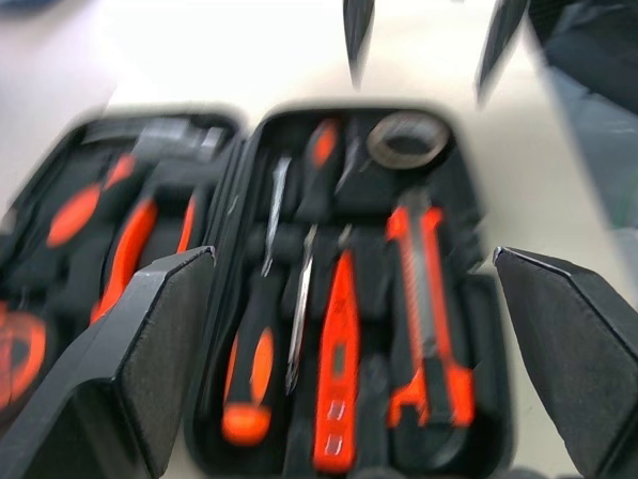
estimated 3D distance, the spot at [578, 414] to the spot at [232, 163]	10 inches
deeper of the spot at [578, 414] and the spot at [232, 163]	the spot at [232, 163]
the spot at [349, 243] to the spot at [373, 120] dist	4 inches
depth to the spot at [176, 401]	3 inches
the spot at [349, 243] distance from lens	9 inches
line length the spot at [176, 401] to the spot at [608, 413]	3 inches
